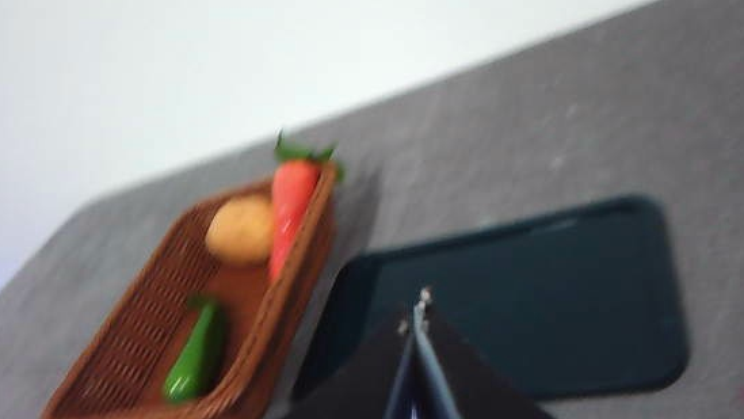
- how far to strafe and how far to raise or lower to aim at the pepper at pixel (191, 376)
- The gripper is lined up with the pepper at pixel (191, 376) once it moves 16 centimeters left and 21 centimeters down.
- Is the pepper at pixel (191, 376) beyond where the jaws end up after a 10 centimeters advance along their pointing direction? (yes/no)
- Yes
